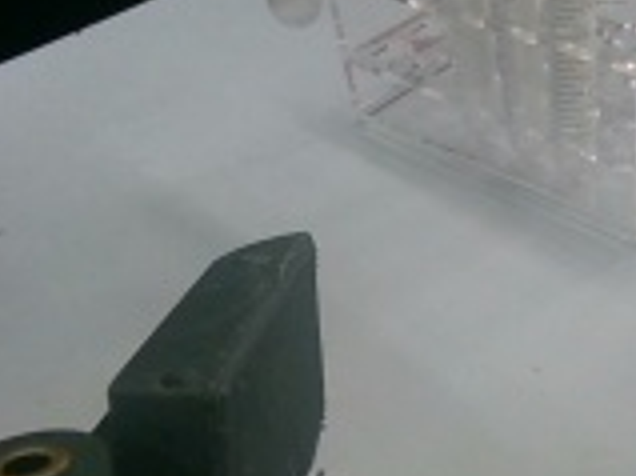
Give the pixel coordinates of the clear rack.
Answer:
[590, 106]

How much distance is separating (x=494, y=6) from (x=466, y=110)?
4.9cm

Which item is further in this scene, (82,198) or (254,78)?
(254,78)

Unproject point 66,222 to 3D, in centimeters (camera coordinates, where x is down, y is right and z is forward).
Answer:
(-0.5, -9.9, 38.3)

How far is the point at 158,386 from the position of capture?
0.246 ft

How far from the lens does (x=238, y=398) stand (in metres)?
0.076

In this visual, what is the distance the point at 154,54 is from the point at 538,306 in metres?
0.287

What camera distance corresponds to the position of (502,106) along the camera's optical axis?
1.058ft

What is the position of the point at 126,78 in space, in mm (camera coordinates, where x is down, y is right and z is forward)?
(-80, -93, 477)

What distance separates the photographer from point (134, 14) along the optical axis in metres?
0.539

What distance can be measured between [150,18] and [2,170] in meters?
0.147

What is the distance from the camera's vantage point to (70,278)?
1.160 ft

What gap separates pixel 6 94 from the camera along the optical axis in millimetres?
488

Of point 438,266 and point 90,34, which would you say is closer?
point 438,266

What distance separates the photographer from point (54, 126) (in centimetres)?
45.0

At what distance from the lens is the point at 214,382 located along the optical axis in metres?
0.075

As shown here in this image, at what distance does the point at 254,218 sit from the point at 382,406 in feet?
0.383

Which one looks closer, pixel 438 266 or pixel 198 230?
pixel 438 266
